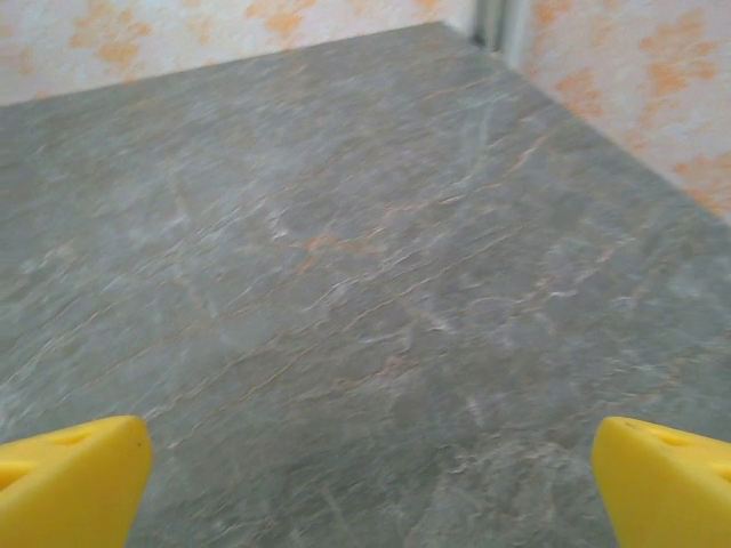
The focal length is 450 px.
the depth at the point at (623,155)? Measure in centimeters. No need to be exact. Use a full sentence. Measured from the camera, the point at (623,155) is 28 centimeters away.
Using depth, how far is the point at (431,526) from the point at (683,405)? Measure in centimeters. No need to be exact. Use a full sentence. A string stretched from the point at (431,526) to the point at (683,405) would measure 11 centimeters.
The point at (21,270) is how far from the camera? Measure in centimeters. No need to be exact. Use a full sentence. In camera coordinates, the point at (21,270) has a depth of 23 centimeters.
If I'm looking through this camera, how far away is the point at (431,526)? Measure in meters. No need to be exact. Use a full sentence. Seen from the camera, the point at (431,526) lies at a depth of 0.15 meters.
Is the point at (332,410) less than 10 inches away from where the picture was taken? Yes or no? yes
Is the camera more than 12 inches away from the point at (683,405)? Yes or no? no
